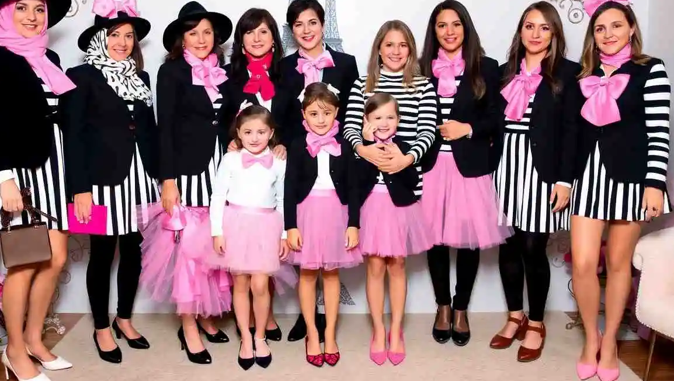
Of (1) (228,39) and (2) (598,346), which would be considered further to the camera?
(1) (228,39)

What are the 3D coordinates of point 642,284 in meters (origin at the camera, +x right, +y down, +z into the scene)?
(1.31, 0.40, 2.63)

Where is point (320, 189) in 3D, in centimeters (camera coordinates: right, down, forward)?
(-8, 0, 278)

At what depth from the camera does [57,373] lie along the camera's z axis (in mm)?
2908

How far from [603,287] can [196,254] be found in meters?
2.22

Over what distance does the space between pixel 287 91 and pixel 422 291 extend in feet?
5.05

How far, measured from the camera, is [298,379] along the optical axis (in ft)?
9.29

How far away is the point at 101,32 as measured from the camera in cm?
286

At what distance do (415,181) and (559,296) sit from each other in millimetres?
1523

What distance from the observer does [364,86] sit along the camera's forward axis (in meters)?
2.92

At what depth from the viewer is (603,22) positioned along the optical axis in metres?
2.66

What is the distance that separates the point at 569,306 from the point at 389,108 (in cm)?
192

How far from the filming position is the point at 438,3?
11.5 ft

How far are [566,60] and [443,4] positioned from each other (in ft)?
2.09

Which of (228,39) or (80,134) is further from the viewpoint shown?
(228,39)

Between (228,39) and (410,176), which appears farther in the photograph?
(228,39)

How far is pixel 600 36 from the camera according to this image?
8.78 ft

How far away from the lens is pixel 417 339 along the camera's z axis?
3.31 metres

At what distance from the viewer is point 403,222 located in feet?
9.19

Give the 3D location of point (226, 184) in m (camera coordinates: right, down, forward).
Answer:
(-0.51, -0.03, 2.77)

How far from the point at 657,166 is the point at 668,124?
19 centimetres
